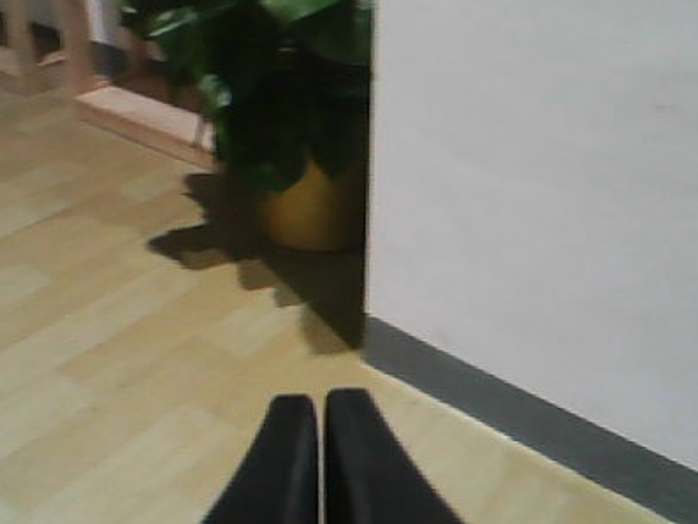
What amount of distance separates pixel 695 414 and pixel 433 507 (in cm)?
124.7

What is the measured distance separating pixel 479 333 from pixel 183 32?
0.73 metres

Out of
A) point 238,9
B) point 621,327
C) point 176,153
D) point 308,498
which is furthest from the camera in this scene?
point 176,153

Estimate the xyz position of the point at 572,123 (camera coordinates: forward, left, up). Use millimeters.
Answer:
(1159, -294, 183)

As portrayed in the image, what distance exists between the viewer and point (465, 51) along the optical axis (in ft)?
3.98

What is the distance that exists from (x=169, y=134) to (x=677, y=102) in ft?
5.19

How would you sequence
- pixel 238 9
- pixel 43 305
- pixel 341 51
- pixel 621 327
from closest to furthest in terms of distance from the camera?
pixel 621 327
pixel 341 51
pixel 238 9
pixel 43 305

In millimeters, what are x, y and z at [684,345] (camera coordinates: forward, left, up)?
(1195, -449, -111)

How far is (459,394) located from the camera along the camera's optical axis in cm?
150.7

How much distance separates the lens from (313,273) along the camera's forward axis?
1876 mm

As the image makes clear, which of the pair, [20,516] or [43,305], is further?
[43,305]

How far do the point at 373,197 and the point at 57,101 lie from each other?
164.2cm

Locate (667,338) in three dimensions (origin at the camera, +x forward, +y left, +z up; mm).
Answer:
(1207, -430, -103)

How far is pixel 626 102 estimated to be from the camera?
1101mm

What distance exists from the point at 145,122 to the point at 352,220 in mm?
844

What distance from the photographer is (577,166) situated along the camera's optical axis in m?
1.18

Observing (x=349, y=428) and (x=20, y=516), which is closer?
(x=349, y=428)

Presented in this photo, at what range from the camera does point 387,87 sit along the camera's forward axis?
1.33m

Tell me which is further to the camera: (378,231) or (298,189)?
(298,189)

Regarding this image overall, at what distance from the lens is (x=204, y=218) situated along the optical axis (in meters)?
2.09

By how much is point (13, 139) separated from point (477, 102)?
1672 mm

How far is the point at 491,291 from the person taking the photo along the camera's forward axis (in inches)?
53.83

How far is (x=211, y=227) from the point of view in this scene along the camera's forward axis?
6.707 ft
